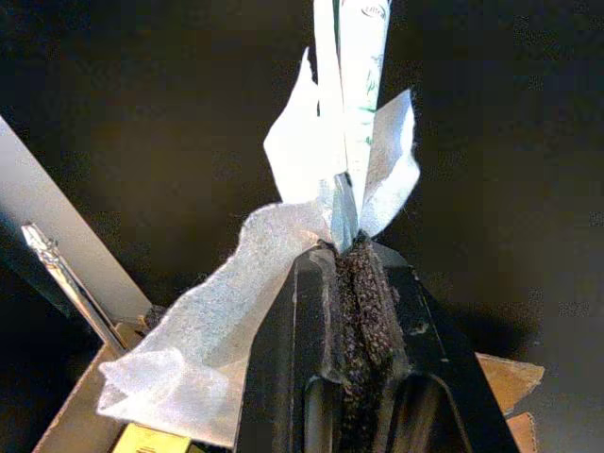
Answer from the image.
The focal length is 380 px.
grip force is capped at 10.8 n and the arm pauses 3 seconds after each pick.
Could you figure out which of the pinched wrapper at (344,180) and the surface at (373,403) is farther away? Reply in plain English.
Out of the pinched wrapper at (344,180) and the surface at (373,403), the one further from the camera is the pinched wrapper at (344,180).
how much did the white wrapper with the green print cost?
can't tell from the photo
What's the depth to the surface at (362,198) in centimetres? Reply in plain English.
The surface at (362,198) appears at a camera distance of 9.4 centimeters.
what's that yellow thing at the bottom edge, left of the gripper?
it looks like part of a yellow box or packet, mostly cut off by the edge of the photo.
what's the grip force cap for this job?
10.8 n
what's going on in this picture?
a black gripper is pinching some crumpled white paper and a white wrapper with green print above a dark surface, with parts of a cardboard box showing near the bottom.
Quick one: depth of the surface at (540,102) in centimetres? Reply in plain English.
Seen from the camera, the surface at (540,102) lies at a depth of 16.1 centimeters.
